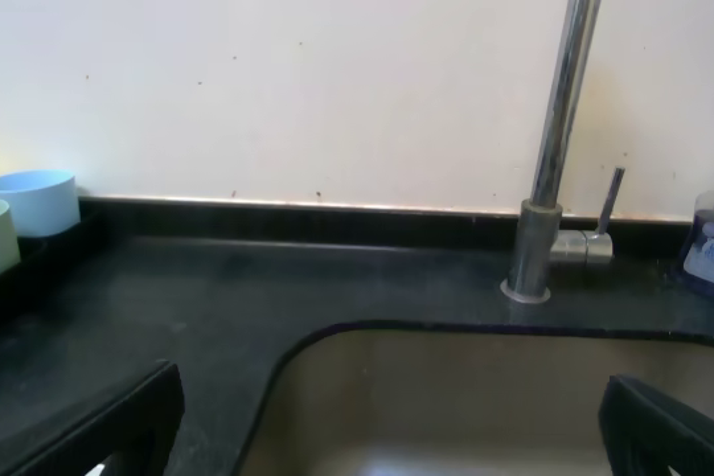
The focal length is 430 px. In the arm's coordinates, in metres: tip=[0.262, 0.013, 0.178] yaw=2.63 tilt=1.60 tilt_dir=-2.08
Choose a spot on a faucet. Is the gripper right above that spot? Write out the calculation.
Faucet: at (546, 245)
Spot straight below the gripper: below the image
Offset right in the image ~ 0.133 m
Offset up in the image ~ 0.279 m
Image right, in the arm's axes = (cos(yaw), sin(yaw)) = (cos(2.63), sin(2.63)) = (-0.872, 0.490)
Image up, in the arm's axes = (-sin(yaw), cos(yaw)) = (-0.490, -0.872)
Move = offset right * image right + offset up * image up = 0.133 * (-0.872, 0.490) + 0.279 * (-0.490, -0.872) = (-0.253, -0.178) m
Goal = tip + move = (0.262, 0.013) + (-0.253, -0.178) = (0.009, -0.165) m
Length of the move = sqrt((-0.253)**2 + (-0.178)**2) = 0.309 m
Lined up (within 0.02 m)? 0.309 >= 0.02, so no
